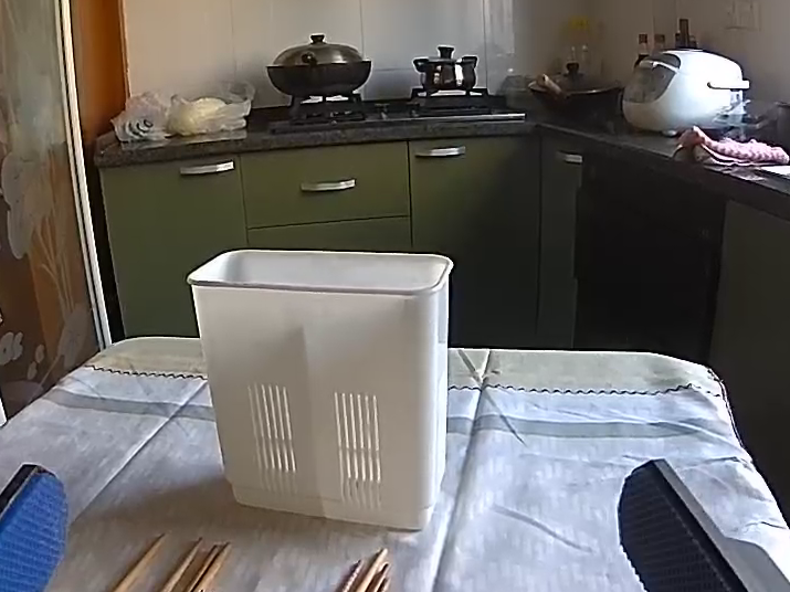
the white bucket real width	0.138 meters.
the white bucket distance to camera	0.365 meters.
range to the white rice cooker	1.456 meters.
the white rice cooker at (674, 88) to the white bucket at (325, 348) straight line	1.462 meters.
